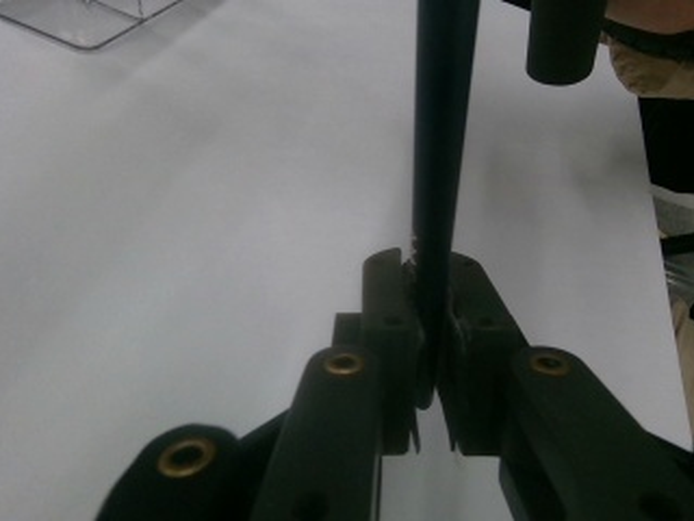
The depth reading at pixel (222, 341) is 6.3 inches.
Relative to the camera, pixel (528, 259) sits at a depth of 8.6 inches.
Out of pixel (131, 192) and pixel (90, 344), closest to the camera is pixel (90, 344).
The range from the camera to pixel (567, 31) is 5.8 inches.
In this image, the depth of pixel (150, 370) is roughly 5.9 inches.
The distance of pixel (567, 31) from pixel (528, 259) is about 4.1 inches.
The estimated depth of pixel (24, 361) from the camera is 5.7 inches.
